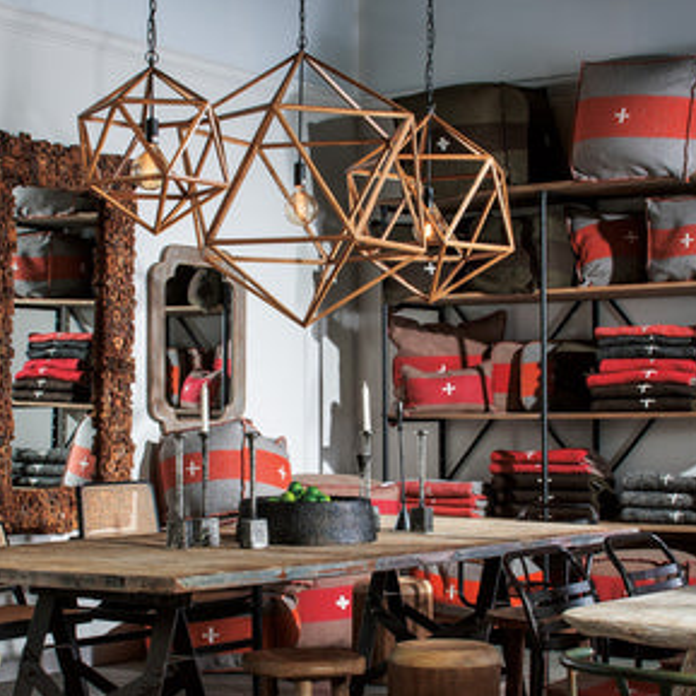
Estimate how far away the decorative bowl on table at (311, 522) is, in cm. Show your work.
Endpoints: (258, 514), (375, 510)
Real size ≈ 37.7 cm
Apparent size = √((375 - 258)² + (514 - 510)²) = 117 px
Focal length ≈ 1480 px
Depth = focal length · real size / apparent size = 1480 · 37.7 / 117 = 476.9 cm
